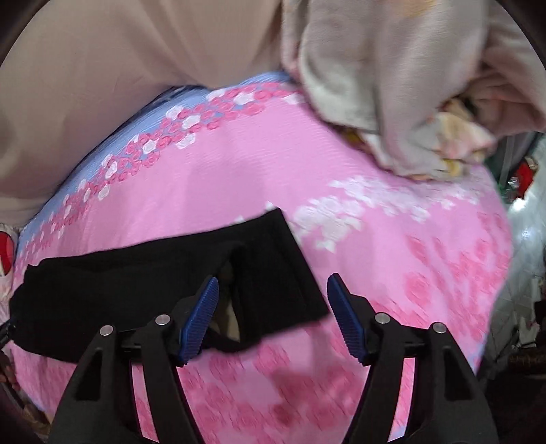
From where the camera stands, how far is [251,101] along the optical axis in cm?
30.7

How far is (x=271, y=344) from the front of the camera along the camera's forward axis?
0.522 feet

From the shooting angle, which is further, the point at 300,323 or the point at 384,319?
the point at 300,323

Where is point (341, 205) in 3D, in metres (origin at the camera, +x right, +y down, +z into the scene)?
(0.070, -0.017, 0.202)

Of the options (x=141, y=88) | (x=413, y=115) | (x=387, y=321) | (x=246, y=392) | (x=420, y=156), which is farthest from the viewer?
(x=141, y=88)

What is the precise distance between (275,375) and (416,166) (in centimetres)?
28.2

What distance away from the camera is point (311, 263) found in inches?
7.15

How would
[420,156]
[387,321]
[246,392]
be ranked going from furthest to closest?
[420,156], [246,392], [387,321]

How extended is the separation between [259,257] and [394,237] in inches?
5.17

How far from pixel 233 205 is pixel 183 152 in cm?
14.4

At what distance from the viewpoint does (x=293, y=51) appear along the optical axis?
240 mm

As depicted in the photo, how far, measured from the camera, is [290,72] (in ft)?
0.910

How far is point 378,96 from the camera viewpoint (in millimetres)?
201

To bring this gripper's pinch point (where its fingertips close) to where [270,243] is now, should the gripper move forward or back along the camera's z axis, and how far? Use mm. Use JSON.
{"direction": "forward", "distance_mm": 63}

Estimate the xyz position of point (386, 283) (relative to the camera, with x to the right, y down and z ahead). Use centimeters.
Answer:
(10.1, 5.3, 16.0)

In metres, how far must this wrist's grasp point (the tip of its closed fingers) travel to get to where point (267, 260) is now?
0.056

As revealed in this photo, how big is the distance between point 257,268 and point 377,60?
26.9cm

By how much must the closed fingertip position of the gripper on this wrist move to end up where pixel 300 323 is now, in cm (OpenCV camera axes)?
(2.2, 4.6, 3.1)

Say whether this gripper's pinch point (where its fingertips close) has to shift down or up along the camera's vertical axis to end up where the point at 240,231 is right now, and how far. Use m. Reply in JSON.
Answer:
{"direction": "up", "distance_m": 0.028}

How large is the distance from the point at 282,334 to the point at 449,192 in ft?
0.982

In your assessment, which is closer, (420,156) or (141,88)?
(420,156)

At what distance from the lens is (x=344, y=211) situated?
0.647 feet

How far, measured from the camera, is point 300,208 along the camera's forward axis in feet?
0.685

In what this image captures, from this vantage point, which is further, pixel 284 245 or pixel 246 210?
pixel 246 210

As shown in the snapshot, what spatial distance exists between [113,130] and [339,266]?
1.761 feet

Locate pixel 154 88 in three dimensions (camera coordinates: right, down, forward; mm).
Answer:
(-240, -274, 319)

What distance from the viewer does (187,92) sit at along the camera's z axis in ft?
1.195
